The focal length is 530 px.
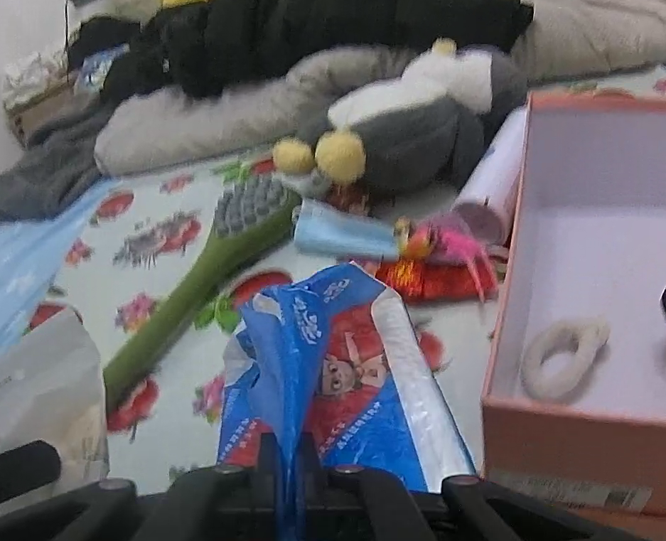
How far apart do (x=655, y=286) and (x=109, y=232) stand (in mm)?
665

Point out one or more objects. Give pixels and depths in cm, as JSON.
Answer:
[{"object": "pink box", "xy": [655, 453], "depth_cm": 19.7}]

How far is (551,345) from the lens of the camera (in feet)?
1.211

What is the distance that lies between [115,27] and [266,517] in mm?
2103

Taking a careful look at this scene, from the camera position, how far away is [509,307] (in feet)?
0.938

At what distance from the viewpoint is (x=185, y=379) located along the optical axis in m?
0.459

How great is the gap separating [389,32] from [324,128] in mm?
229

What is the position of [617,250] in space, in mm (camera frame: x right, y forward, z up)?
(261, 435, 23)

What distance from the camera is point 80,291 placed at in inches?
23.67

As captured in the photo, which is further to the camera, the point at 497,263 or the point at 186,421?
the point at 497,263

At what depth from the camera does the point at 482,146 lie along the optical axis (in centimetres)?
56.6

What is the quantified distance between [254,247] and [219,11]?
48.1 cm

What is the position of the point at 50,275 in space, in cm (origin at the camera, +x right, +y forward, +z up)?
(-39.2, 66.3, 0.0)

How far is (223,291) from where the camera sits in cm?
54.1

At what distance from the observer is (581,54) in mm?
684

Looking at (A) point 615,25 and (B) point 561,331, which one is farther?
(A) point 615,25

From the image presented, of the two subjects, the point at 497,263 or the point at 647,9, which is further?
the point at 647,9

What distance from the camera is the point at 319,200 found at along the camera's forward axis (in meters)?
0.655
